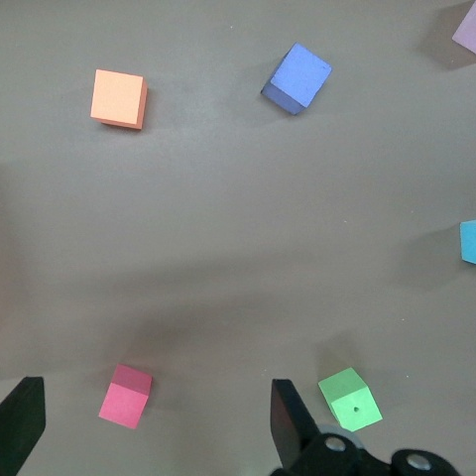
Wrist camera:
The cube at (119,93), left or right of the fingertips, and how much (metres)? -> left: 0.072
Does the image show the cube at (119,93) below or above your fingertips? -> above
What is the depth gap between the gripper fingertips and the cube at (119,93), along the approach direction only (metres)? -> 0.342
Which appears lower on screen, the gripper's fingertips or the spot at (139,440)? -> the spot at (139,440)
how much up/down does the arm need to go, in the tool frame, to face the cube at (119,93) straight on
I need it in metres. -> up: 0.221
